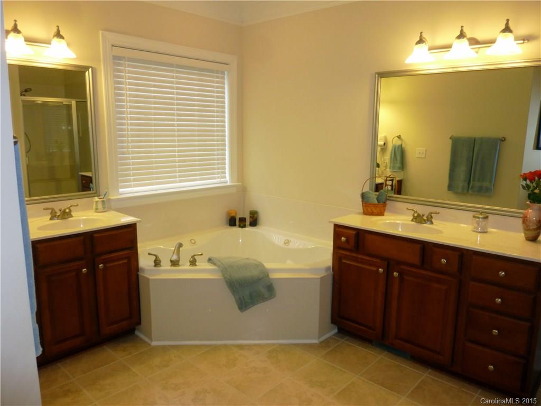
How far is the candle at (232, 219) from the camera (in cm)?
401.5
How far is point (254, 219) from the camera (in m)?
3.985
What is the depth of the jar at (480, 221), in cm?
249.8
